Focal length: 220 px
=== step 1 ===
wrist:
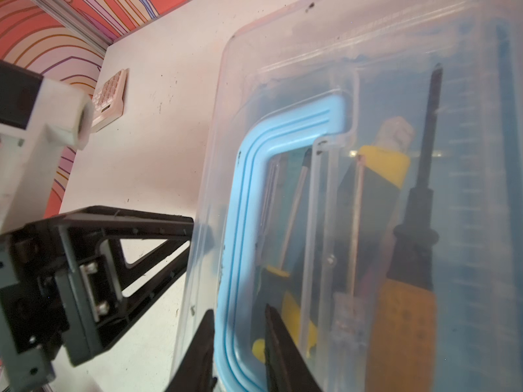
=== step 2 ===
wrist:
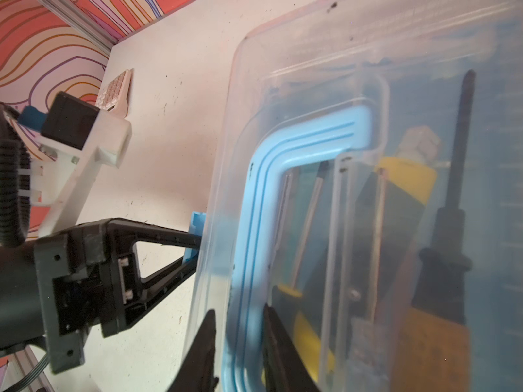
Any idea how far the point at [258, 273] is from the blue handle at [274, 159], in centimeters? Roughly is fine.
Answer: Roughly 5 centimeters.
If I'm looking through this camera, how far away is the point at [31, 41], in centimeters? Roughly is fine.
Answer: Roughly 45 centimeters.
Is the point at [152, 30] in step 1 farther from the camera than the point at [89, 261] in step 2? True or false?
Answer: True.
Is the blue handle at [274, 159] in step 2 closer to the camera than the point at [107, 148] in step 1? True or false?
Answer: True.
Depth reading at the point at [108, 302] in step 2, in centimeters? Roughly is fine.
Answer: Roughly 12 centimeters.
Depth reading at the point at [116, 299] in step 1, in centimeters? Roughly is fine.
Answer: Roughly 11 centimeters.
